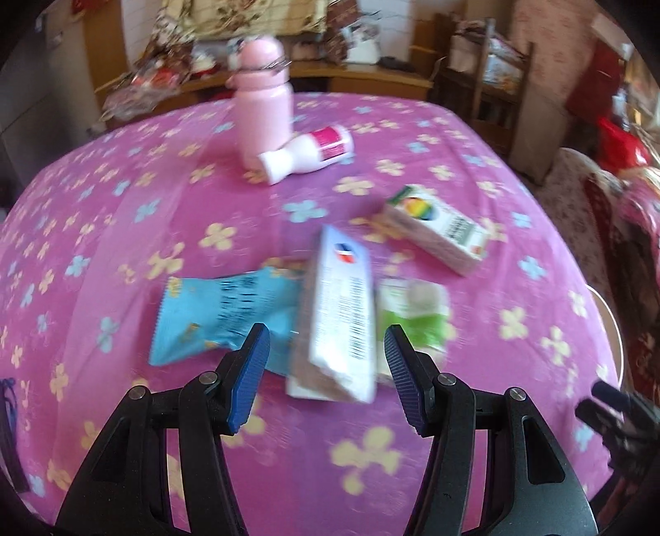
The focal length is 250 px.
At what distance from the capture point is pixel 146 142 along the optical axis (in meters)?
0.387

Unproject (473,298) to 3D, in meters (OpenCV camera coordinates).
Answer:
(0.135, 0.027, 0.205)

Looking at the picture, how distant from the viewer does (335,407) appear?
15.2cm

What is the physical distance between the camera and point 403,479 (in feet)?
0.396

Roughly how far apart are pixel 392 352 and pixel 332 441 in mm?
86

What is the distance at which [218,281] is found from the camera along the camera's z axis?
17.9 centimetres

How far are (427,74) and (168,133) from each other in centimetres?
156.0

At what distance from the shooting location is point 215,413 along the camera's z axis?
6.4 cm

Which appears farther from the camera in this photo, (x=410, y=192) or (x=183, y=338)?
(x=410, y=192)

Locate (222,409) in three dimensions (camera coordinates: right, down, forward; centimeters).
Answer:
(-3.2, 4.3, 6.5)

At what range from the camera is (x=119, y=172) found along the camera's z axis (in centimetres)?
32.2

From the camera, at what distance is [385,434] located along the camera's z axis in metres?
0.141

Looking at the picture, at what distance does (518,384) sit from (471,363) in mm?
56

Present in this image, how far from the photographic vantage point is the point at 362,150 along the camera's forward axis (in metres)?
0.343

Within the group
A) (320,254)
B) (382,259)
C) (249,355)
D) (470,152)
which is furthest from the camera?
(470,152)

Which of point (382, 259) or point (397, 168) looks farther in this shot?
point (397, 168)

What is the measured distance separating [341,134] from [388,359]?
264 mm

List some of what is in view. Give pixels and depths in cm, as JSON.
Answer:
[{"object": "upright pink flask", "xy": [264, 103], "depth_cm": 22.8}, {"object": "white-and-pink bottle", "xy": [309, 153], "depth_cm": 26.9}, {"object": "green-and-white wrapper", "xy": [417, 305], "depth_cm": 17.6}, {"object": "white printed packet", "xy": [342, 305], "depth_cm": 16.0}, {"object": "blue wrapper", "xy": [223, 313], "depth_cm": 16.8}, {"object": "small carton", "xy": [437, 235], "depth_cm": 21.5}]
